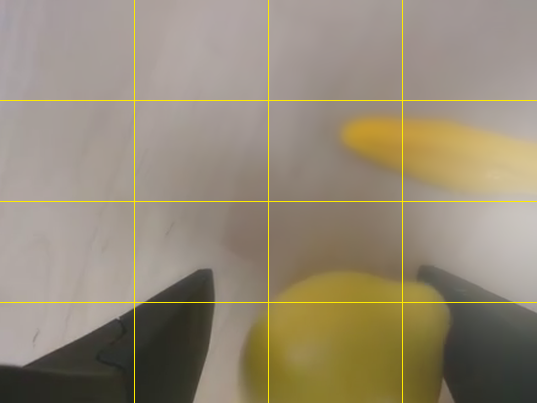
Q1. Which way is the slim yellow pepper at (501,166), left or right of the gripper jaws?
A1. right

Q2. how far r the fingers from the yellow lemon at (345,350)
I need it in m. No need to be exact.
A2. 0.03 meters

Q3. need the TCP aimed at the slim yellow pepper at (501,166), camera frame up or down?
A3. up

